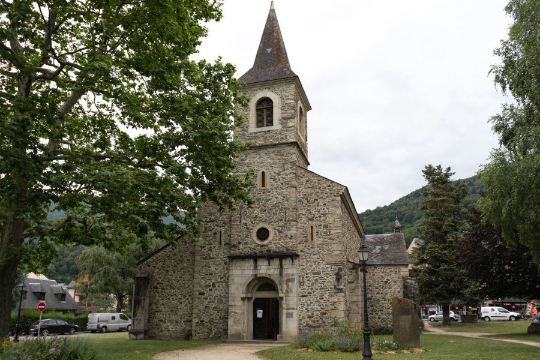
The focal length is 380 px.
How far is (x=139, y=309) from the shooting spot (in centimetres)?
2044

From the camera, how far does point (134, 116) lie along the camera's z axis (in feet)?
40.3

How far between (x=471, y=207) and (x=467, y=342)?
12.1 m

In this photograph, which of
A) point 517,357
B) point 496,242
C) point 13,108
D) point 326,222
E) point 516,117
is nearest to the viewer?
point 13,108

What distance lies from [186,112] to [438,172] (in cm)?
3137

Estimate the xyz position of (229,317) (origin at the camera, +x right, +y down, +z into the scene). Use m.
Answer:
(-2.00, 6.81, 19.00)

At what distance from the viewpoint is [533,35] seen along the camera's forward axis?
13297 mm

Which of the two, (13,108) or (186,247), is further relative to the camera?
(186,247)

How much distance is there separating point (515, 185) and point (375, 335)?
1246 cm

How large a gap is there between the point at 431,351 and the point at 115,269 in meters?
31.3

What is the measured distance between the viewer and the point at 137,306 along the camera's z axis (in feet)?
67.5

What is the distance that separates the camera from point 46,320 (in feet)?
96.4

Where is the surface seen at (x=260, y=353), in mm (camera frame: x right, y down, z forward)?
(-373, 6523, 14469)

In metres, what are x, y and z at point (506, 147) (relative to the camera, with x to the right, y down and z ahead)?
(9.67, -1.34, 15.68)

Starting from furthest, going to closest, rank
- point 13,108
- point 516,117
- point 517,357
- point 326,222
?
point 326,222 > point 516,117 > point 517,357 > point 13,108

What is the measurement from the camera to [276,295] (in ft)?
63.3

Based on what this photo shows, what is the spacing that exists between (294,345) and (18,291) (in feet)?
84.4

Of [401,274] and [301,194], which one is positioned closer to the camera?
[301,194]

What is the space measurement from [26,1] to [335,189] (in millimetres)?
14695

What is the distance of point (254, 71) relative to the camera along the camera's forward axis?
2322 cm

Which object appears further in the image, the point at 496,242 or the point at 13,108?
the point at 496,242

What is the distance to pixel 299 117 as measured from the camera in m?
23.2

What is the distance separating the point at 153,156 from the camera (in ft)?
42.7
